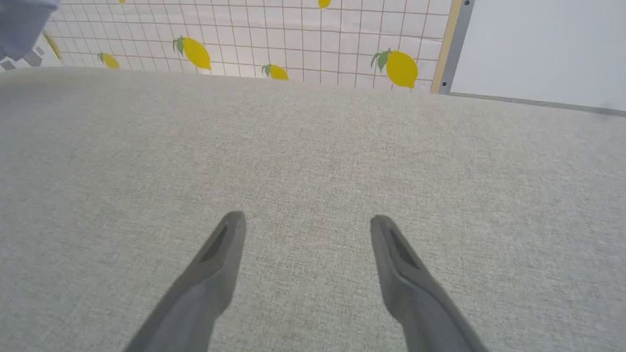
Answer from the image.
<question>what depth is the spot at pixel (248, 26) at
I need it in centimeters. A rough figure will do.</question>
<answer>around 86 centimeters</answer>
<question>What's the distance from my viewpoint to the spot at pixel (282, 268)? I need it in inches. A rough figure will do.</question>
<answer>around 7 inches</answer>
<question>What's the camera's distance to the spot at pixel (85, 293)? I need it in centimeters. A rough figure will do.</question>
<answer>around 16 centimeters</answer>
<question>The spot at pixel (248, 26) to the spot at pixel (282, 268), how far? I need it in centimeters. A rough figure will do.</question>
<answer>around 83 centimeters</answer>
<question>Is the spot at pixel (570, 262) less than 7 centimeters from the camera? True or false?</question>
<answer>false</answer>
